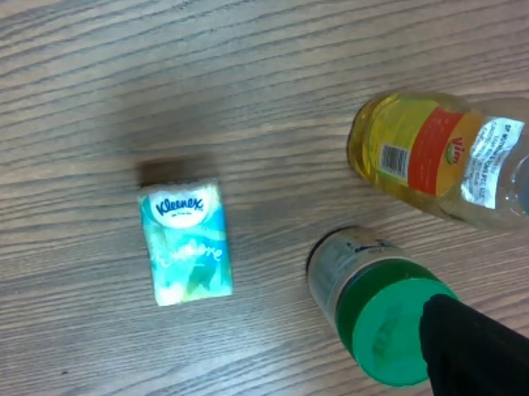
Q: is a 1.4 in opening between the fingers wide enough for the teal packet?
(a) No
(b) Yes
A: a
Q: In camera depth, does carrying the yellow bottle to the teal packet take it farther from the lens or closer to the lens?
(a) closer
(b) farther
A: b
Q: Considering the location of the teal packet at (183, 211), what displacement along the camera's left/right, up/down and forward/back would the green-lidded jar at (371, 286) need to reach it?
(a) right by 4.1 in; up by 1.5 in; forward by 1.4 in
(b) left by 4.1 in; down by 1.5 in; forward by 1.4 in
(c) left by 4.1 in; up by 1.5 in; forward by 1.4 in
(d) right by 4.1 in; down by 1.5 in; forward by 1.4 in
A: c
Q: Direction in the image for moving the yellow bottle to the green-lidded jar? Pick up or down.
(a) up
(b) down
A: b
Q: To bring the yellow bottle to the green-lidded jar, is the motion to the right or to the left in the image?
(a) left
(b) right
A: a
